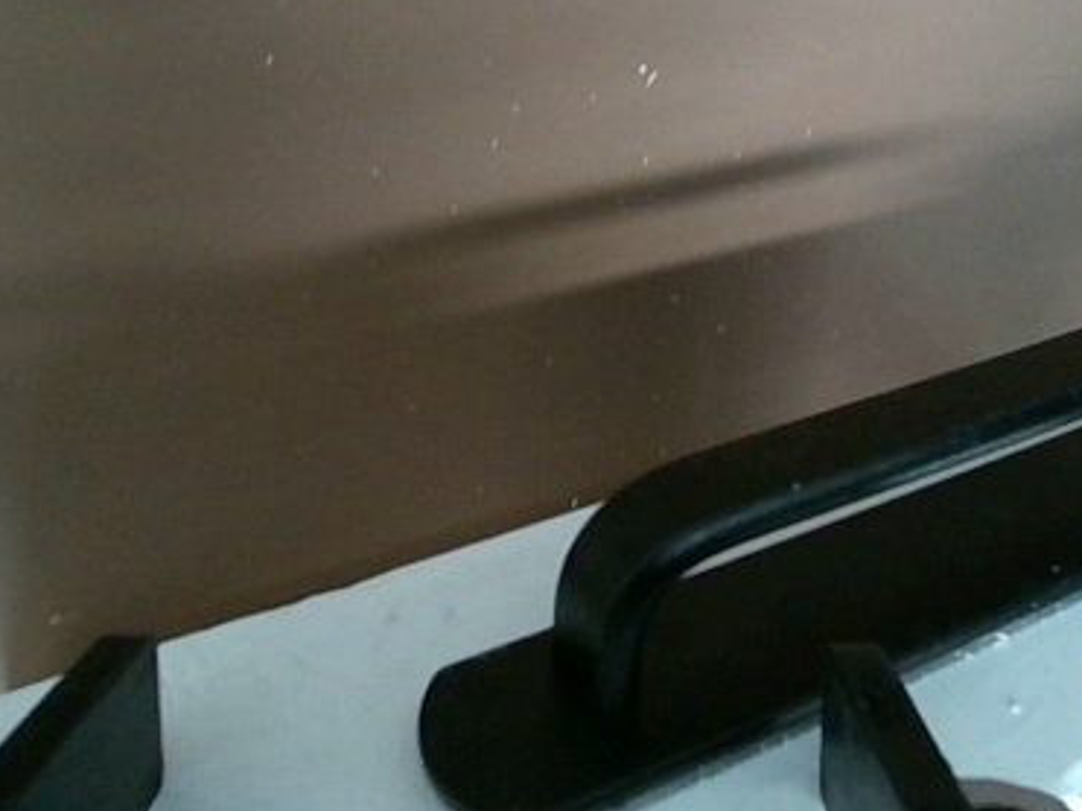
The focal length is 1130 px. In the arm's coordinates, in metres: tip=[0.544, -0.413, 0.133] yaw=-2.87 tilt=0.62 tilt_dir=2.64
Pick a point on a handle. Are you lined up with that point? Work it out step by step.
Handle: pixel (739, 491)
Going straight down, the gripper lands at: (492, 667)
Error right in the picture ≈ 0.039 m
Error up in the picture ≈ 0.021 m
Picture right, in the arm's axes = (cos(yaw), sin(yaw)) = (cos(-2.87), sin(-2.87)) = (-0.963, -0.268)
Picture up, in the arm's axes = (-sin(yaw), cos(yaw)) = (0.268, -0.963)
Move = error right × picture right + error up × picture up = 0.039 × (-0.963, -0.268) + 0.021 × (0.268, -0.963) = (-0.032, -0.031) m
Goal = tip + move = (0.544, -0.413) + (-0.032, -0.031) = (0.512, -0.444) m
Length of the move = √((-0.032)² + (-0.031)²) = 0.045 m
Lined up (within 0.02 m)? 0.045 ≥ 0.02, so no
